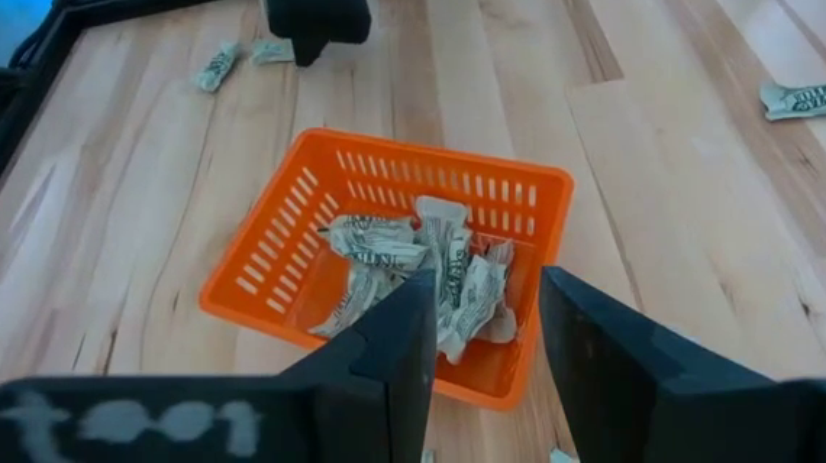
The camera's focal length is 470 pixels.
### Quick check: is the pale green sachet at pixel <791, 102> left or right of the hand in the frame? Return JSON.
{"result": "right"}

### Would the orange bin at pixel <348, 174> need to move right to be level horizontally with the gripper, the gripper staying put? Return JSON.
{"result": true}

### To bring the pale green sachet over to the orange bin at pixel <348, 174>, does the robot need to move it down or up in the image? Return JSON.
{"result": "down"}

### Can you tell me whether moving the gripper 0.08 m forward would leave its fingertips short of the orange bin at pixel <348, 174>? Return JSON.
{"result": true}

